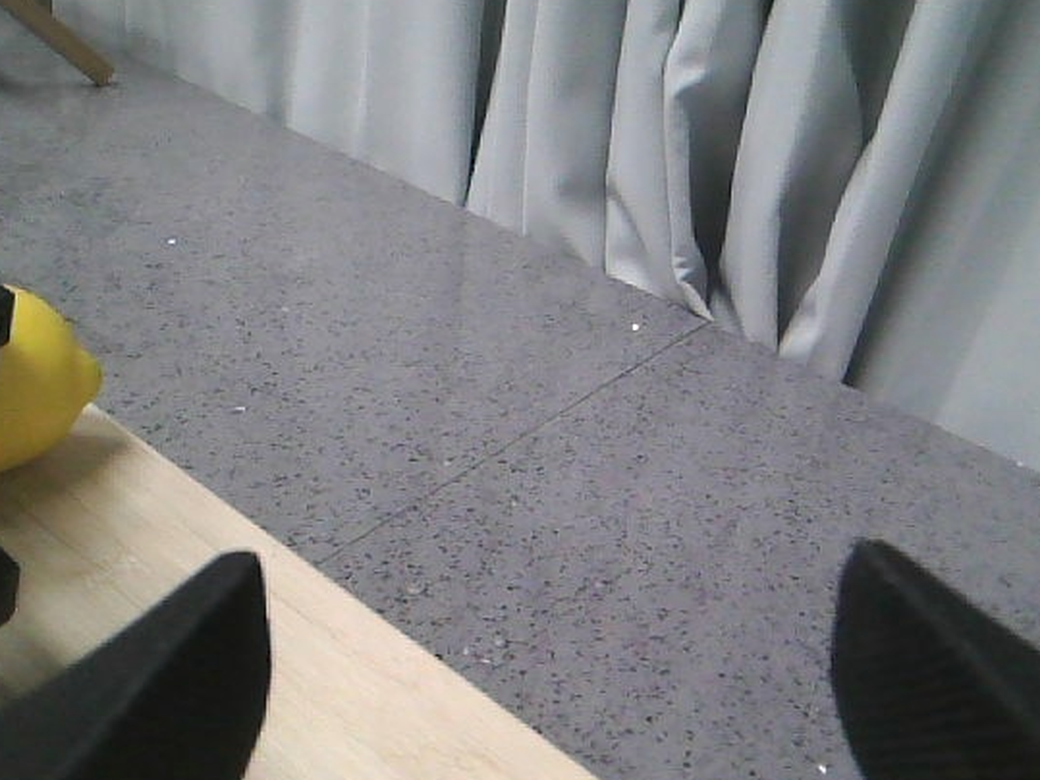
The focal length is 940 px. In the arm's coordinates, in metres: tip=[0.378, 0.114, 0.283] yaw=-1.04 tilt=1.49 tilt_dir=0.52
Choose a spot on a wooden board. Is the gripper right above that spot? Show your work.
Wooden board: pixel (381, 744)
Spot straight below the gripper: below the picture
Gap right in the picture ≈ -0.030 m
Gap up in the picture ≈ 0.097 m
Picture right, in the arm's axes = (cos(yaw), sin(yaw)) = (cos(-1.04), sin(-1.04)) = (0.506, -0.862)
Picture up, in the arm's axes = (-sin(yaw), cos(yaw)) = (0.862, 0.506)
Move = gap right × picture right + gap up × picture up = -0.030 × (0.506, -0.862) + 0.097 × (0.862, 0.506) = (0.068, 0.075) m
Goal = tip + move = (0.378, 0.114) + (0.068, 0.075) = (0.446, 0.189) m
Length of the move = √(0.068² + 0.075²) = 0.101 m
Lined up (within 0.02 m)? 0.101 ≥ 0.02, so no
